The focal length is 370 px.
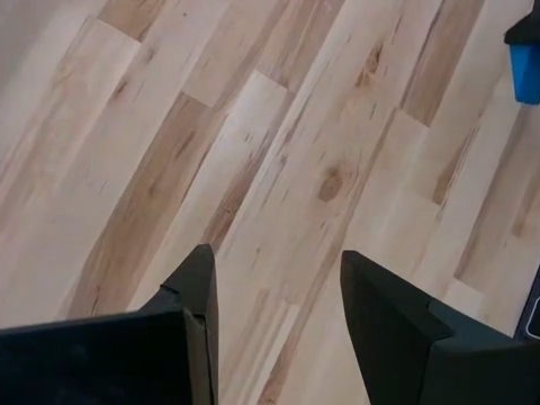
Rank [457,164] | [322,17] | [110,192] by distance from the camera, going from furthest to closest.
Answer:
[457,164]
[322,17]
[110,192]

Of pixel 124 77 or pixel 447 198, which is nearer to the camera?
pixel 124 77

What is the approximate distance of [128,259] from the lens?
28.4 centimetres

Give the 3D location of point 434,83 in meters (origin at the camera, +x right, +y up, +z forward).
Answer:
(0.161, 0.116, 0.353)

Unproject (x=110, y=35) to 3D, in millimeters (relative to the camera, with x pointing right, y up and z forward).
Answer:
(-125, 131, 287)

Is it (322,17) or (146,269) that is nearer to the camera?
(146,269)

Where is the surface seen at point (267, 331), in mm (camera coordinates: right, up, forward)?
(-2, -109, 307)

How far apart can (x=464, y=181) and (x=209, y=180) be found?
24.8cm

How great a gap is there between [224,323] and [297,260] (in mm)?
80

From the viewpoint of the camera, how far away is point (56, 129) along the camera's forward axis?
10.85 inches

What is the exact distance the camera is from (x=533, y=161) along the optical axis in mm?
377

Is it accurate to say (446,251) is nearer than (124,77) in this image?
No

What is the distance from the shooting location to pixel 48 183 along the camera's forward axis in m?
0.273

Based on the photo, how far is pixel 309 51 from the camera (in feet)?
1.066

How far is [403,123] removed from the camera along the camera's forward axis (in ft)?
1.128

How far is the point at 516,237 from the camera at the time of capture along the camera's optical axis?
36.9 cm

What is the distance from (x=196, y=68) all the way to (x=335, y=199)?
163 mm

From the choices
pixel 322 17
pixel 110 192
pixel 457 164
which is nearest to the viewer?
pixel 110 192

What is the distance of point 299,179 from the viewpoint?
0.318m

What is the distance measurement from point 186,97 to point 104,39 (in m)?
0.075

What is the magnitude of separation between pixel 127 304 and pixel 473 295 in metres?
0.320

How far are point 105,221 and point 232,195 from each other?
0.100 meters

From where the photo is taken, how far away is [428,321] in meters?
0.065
